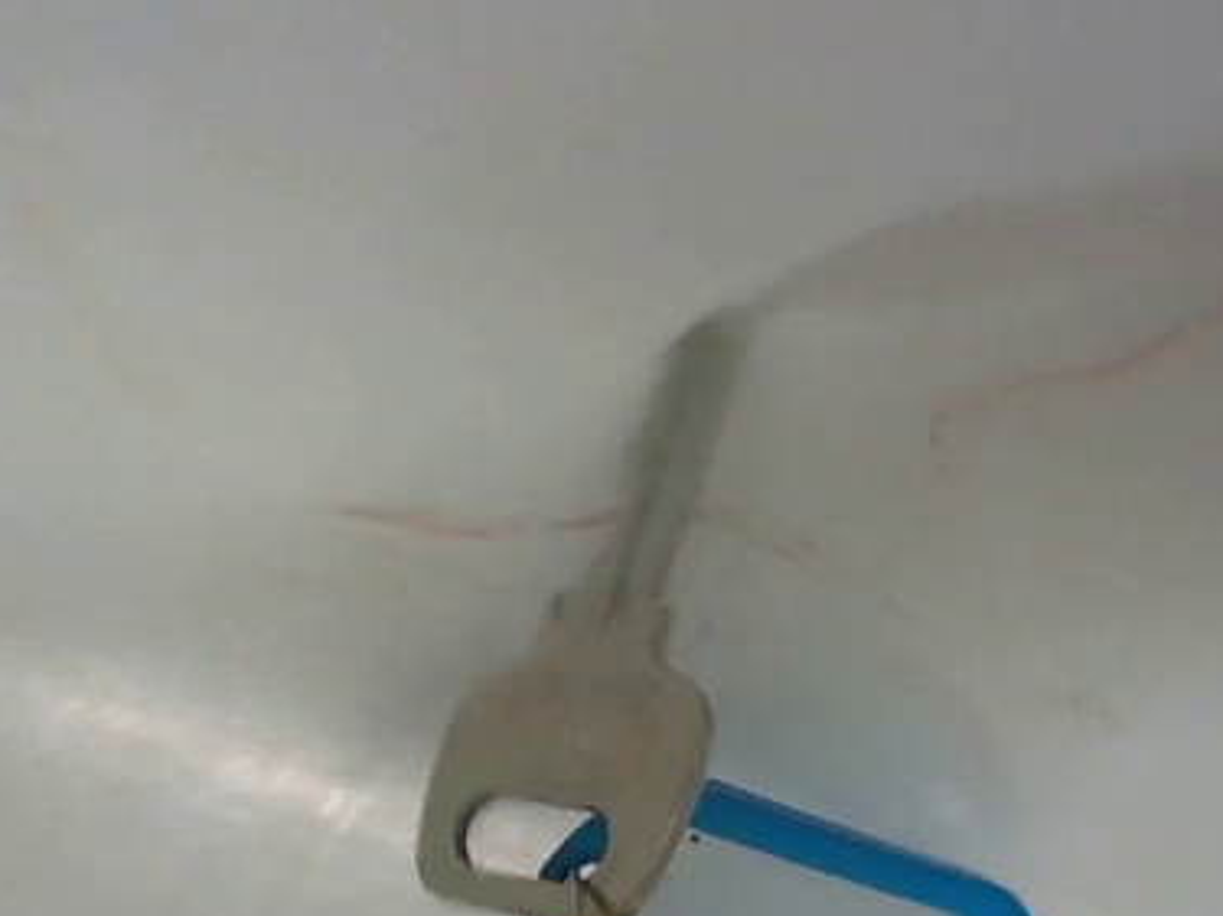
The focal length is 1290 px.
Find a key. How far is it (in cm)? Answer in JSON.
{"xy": [582, 741], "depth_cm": 11.5}
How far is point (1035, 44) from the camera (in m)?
0.10
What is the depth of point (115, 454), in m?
0.12
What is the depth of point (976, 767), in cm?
12.3
